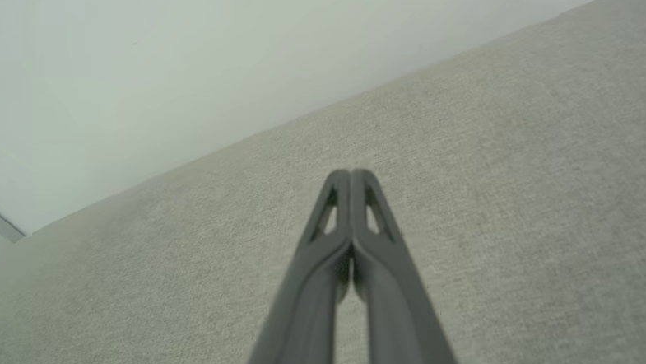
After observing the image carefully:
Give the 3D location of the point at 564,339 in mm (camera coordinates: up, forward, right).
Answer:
(-69, 173, 106)

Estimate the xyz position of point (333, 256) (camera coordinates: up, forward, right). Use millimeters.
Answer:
(-14, 80, 2)

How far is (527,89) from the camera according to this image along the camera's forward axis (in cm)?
31.3

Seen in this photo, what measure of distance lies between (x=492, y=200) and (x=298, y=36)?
18.41 inches

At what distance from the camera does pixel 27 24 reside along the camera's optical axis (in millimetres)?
662

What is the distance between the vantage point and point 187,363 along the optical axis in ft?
0.86

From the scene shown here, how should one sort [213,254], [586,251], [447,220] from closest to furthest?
[586,251] < [447,220] < [213,254]

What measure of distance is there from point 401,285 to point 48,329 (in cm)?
41.0

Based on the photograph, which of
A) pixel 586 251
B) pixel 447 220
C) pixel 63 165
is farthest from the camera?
pixel 63 165

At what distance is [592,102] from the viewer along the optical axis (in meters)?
0.27

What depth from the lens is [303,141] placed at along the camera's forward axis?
43.1 centimetres

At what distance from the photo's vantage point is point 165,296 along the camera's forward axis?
32.5cm

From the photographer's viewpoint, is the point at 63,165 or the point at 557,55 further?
the point at 63,165

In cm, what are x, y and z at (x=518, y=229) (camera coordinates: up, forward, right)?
(-2.6, 22.1, 10.9)

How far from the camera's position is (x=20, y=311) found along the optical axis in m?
0.43

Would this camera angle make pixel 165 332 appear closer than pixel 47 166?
Yes

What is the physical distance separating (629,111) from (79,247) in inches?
21.91

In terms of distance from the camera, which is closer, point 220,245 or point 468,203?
point 468,203

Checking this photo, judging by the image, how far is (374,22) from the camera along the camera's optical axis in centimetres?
59.4

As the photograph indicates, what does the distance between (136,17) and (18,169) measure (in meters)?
0.47

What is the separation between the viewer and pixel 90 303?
371mm

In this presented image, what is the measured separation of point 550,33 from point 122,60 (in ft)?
2.10

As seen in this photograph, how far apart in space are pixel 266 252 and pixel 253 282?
2.7 centimetres
